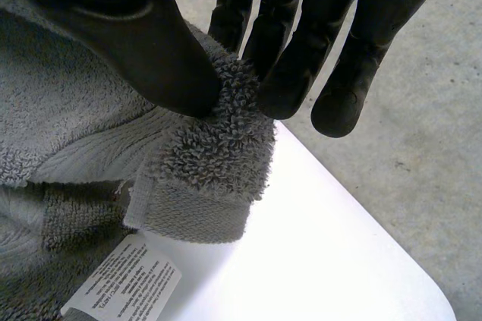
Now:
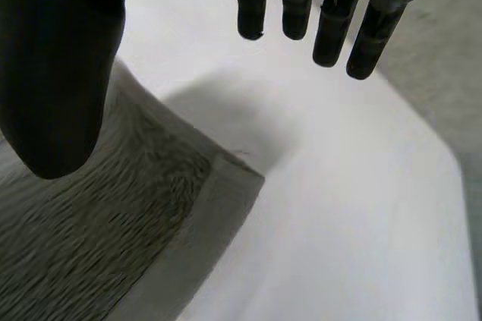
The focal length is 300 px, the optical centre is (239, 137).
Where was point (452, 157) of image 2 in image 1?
[443, 297]
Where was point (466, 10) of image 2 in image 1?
[434, 163]
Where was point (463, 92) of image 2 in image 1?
[443, 232]
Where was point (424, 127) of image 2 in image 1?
[412, 266]
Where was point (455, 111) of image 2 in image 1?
[439, 249]
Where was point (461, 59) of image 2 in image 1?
[437, 203]
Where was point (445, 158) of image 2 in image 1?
[438, 301]
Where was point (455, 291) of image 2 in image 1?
out of view
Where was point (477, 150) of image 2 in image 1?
[466, 290]
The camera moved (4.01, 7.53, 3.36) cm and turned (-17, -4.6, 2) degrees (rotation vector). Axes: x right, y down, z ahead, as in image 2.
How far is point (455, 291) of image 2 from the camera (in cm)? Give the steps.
Same point in image 1: out of view, so can't triangulate
Depth ~ 29.8 cm
